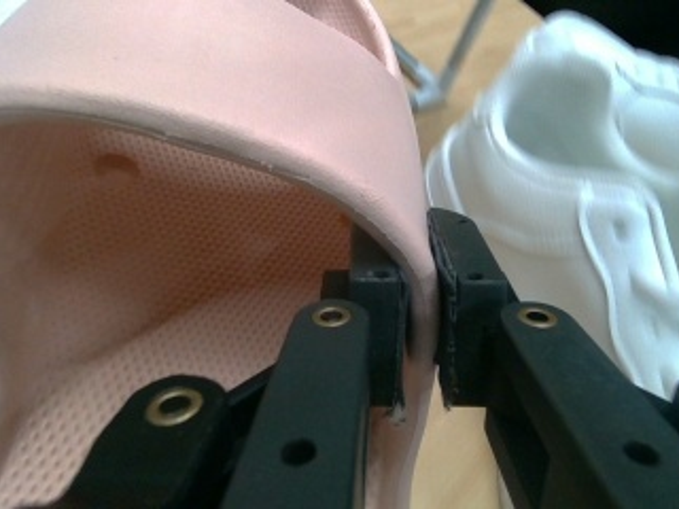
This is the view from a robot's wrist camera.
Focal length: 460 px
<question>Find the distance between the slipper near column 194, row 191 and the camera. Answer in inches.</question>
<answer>About 6.0 inches</answer>
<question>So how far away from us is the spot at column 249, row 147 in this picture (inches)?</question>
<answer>About 3.0 inches</answer>
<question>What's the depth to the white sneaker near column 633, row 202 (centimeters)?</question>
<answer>About 13.4 centimeters</answer>
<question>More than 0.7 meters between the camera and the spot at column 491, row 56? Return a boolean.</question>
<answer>False</answer>
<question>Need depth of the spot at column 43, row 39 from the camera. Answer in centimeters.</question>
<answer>About 8.1 centimeters</answer>
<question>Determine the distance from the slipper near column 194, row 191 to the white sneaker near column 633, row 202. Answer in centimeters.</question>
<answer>About 13.8 centimeters</answer>
